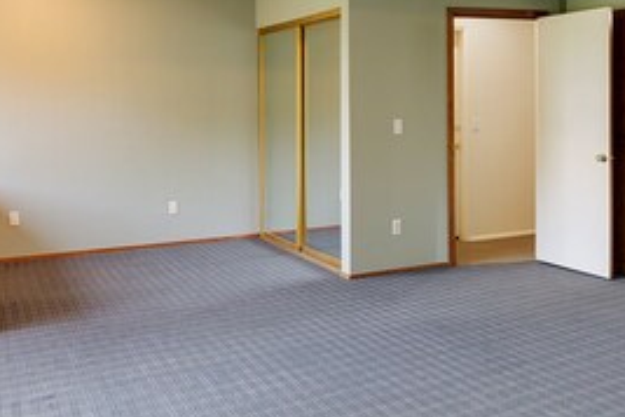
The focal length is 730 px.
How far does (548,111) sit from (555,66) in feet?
1.22

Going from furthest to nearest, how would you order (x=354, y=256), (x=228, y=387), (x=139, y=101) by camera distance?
(x=139, y=101), (x=354, y=256), (x=228, y=387)

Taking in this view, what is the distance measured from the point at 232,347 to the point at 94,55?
138 inches

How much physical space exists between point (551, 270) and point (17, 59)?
473cm

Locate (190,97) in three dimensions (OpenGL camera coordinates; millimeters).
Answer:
(-1119, 1071, -6977)

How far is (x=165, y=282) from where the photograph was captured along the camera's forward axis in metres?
5.72

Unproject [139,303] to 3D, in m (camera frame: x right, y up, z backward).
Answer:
(-1.12, -0.60, -5.15)

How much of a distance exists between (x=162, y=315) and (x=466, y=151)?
3.37m

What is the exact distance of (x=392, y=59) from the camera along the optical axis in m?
5.57

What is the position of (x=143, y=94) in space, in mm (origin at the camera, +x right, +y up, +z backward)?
(-1506, 1061, -6803)

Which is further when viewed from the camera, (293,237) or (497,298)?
(293,237)

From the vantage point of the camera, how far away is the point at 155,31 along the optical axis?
6.75 metres

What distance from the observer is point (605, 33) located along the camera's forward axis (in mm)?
5079

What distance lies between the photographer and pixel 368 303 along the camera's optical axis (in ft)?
16.2

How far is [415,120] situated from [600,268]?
1817mm

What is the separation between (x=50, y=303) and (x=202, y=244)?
6.68 ft

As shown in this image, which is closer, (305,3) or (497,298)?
(497,298)

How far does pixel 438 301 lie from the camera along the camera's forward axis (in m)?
4.94

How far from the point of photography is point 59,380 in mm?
3795

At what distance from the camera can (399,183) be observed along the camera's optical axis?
5.74 meters

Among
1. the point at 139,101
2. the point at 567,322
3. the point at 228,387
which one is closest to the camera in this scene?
the point at 228,387

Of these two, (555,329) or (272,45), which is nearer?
(555,329)

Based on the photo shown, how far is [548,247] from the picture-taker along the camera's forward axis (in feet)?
19.3
